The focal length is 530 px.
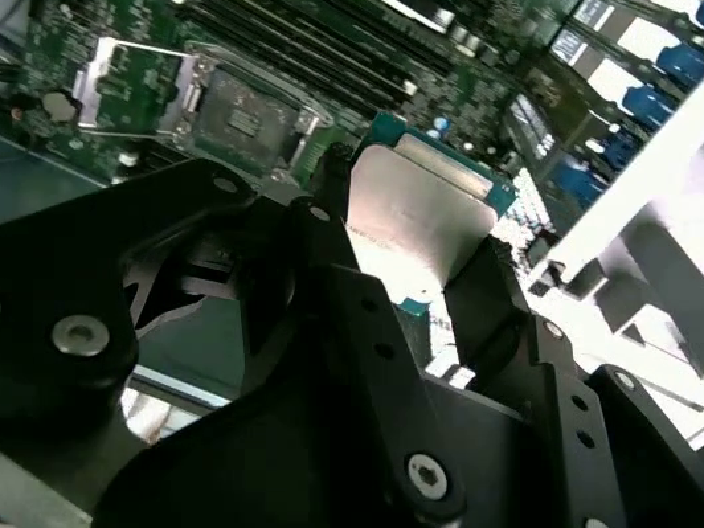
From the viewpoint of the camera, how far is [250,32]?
0.317m

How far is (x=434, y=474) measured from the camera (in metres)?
0.063

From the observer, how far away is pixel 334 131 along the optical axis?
350 millimetres

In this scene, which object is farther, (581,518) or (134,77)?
(134,77)

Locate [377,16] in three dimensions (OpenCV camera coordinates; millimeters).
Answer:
(15, -147, 307)

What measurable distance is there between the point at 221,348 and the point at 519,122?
0.723 ft

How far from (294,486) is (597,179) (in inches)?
8.30

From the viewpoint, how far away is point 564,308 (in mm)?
443

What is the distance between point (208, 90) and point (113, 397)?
1.015 feet

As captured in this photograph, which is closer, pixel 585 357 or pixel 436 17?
pixel 436 17

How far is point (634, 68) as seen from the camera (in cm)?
21.5

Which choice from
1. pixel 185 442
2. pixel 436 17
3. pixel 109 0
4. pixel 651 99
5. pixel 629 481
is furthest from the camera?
pixel 109 0

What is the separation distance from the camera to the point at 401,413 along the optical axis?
6.8 cm

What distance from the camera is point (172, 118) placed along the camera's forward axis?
34.8 centimetres

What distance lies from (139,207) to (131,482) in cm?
4.9

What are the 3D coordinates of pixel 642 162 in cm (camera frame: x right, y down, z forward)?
(10.9, -3.8, 19.1)

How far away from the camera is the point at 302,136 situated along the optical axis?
13.83 inches

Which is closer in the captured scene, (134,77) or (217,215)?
(217,215)

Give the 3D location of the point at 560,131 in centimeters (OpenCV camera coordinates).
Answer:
(9.8, -6.2, 24.2)

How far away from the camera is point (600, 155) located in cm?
23.1

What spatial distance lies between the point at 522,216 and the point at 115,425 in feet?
1.212

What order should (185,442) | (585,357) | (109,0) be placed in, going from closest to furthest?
(185,442) < (109,0) < (585,357)

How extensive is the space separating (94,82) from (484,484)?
304mm
